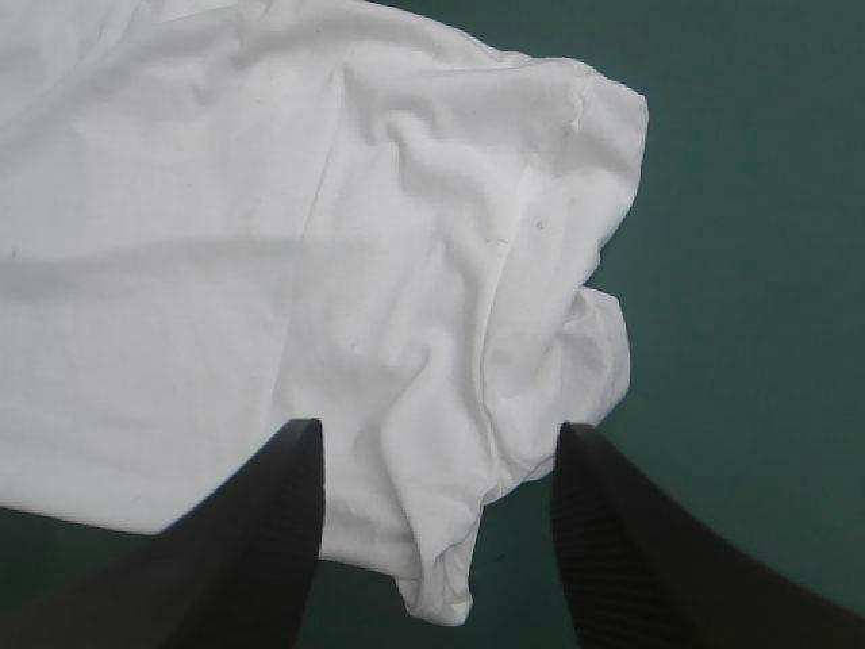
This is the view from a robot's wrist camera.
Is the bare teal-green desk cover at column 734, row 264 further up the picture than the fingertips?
yes
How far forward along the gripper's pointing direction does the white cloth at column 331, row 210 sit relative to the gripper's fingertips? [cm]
around 26.7 centimeters
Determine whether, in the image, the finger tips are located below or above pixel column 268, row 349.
below
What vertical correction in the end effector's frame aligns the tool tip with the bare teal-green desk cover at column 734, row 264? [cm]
3.6 centimeters down
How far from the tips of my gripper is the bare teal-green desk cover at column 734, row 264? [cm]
around 27.7 centimeters
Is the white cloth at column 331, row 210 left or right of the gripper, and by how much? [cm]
5.8 centimeters to the left
